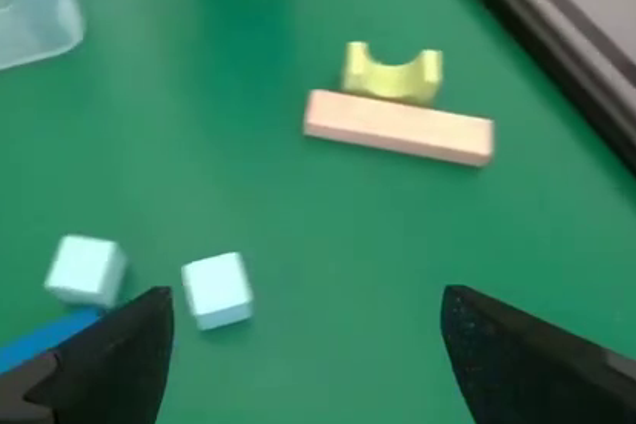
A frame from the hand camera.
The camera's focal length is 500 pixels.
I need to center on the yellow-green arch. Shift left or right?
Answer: Right
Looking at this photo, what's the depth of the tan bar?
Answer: 32.6 centimeters
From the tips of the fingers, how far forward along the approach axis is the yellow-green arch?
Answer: 26.4 centimeters
